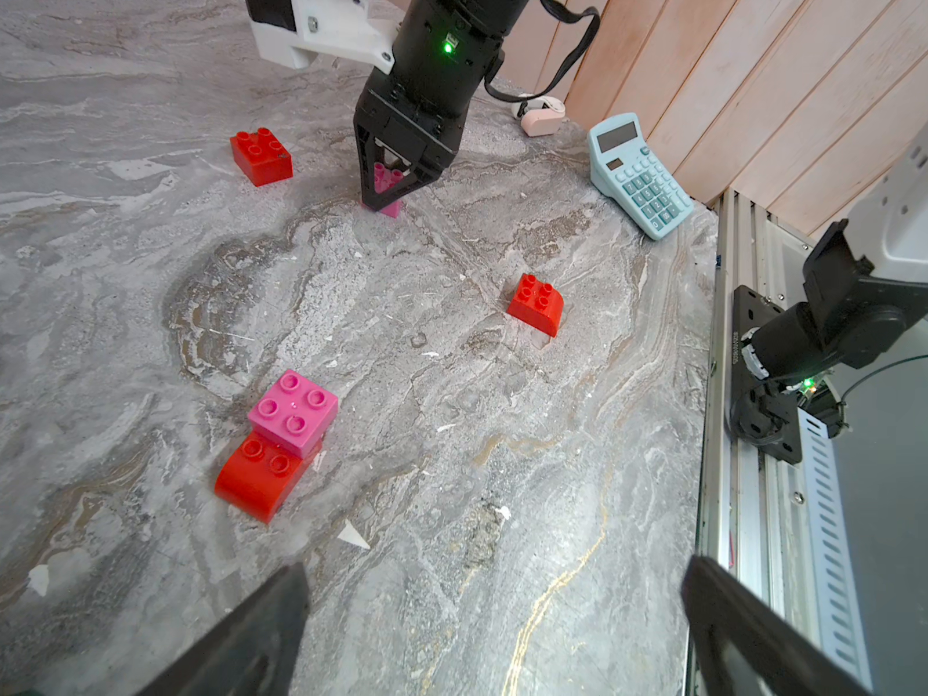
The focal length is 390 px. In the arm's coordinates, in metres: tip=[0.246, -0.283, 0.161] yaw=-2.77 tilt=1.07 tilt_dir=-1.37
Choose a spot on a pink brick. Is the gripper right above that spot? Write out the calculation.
Pink brick: pixel (292, 416)
Where the gripper would land: (416, 604)
Error right in the image ≈ -0.076 m
Error up in the image ≈ 0.075 m
Image right, in the arm's axes = (cos(yaw), sin(yaw)) = (cos(-2.77), sin(-2.77)) = (-0.932, -0.363)
Image up, in the arm's axes = (-sin(yaw), cos(yaw)) = (0.363, -0.932)
Move = error right × image right + error up × image up = -0.076 × (-0.932, -0.363) + 0.075 × (0.363, -0.932) = (0.098, -0.042) m
New position = tip + move = (0.246, -0.283) + (0.098, -0.042) = (0.344, -0.325) m
Distance to move = √(0.098² + (-0.042)²) = 0.107 m
Lined up (within 0.02 m)? 0.107 ≥ 0.02, so no
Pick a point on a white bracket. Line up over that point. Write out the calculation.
White bracket: pixel (338, 32)
Where the gripper would land: (416, 604)
Error right in the image ≈ -0.096 m
Error up in the image ≈ 0.286 m
Image right, in the arm's axes = (cos(yaw), sin(yaw)) = (cos(-2.77), sin(-2.77)) = (-0.932, -0.363)
Image up, in the arm's axes = (-sin(yaw), cos(yaw)) = (0.363, -0.932)
Move = error right × image right + error up × image up = -0.096 × (-0.932, -0.363) + 0.286 × (0.363, -0.932) = (0.193, -0.232) m
New position = tip + move = (0.246, -0.283) + (0.193, -0.232) = (0.439, -0.515) m
Distance to move = √(0.193² + (-0.232)²) = 0.302 m
Lined up to begin with (within 0.02 m)? 0.302 ≥ 0.02, so no
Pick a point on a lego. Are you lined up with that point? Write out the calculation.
Lego: pixel (264, 160)
Where the gripper would land: (416, 604)
Error right in the image ≈ -0.149 m
Error up in the image ≈ 0.274 m
Image right, in the arm's axes = (cos(yaw), sin(yaw)) = (cos(-2.77), sin(-2.77)) = (-0.932, -0.363)
Image up, in the arm's axes = (-sin(yaw), cos(yaw)) = (0.363, -0.932)
Move = error right × image right + error up × image up = -0.149 × (-0.932, -0.363) + 0.274 × (0.363, -0.932) = (0.238, -0.201) m
New position = tip + move = (0.246, -0.283) + (0.238, -0.201) = (0.484, -0.484) m
Distance to move = √(0.238² + (-0.201)²) = 0.312 m
Lined up (within 0.02 m)? 0.312 ≥ 0.02, so no
